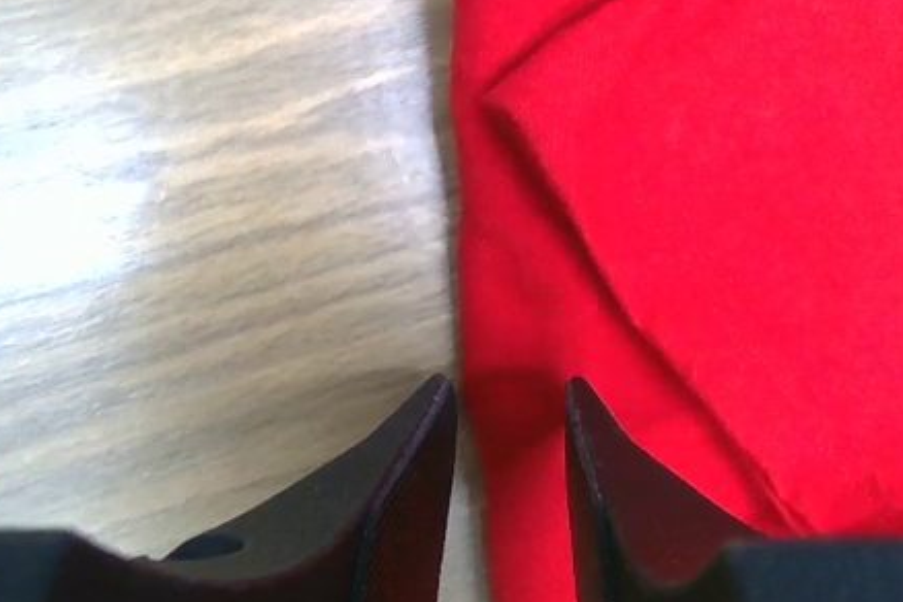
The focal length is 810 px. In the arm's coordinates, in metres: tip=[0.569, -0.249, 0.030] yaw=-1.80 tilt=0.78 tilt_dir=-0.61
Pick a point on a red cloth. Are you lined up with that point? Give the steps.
Red cloth: pixel (823, 97)
Spot straight below the gripper: (502, 394)
Gap right in the image ≈ 0.058 m
Gap up in the image ≈ 0.054 m
Image right, in the arm's axes = (cos(yaw), sin(yaw)) = (cos(-1.80), sin(-1.80)) = (-0.227, -0.974)
Image up, in the arm's axes = (-sin(yaw), cos(yaw)) = (0.974, -0.227)
Move = gap right × image right + gap up × image up = 0.058 × (-0.227, -0.974) + 0.054 × (0.974, -0.227) = (0.039, -0.069) m
Target = tip + move = (0.569, -0.249) + (0.039, -0.069) = (0.608, -0.318) m
Length of the move = √(0.039² + (-0.069)²) = 0.079 m
Lined up (within 0.02 m)? 0.079 ≥ 0.02, so no
